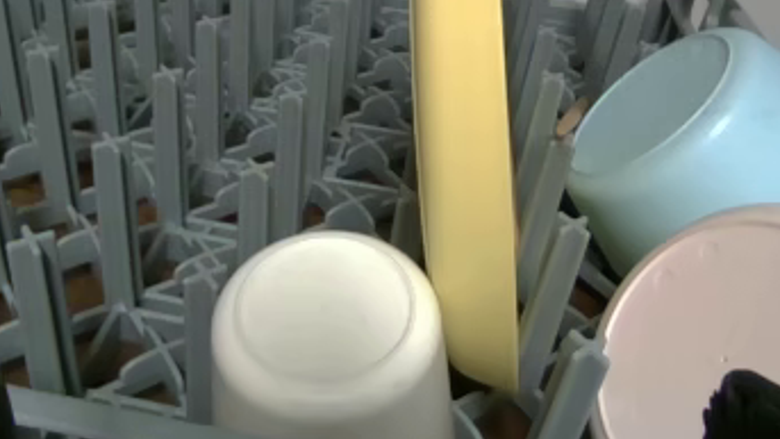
Are the gripper fingertips closer than 4.7 inches to the cup at 712,133?
A: No
B: Yes
Answer: A: No
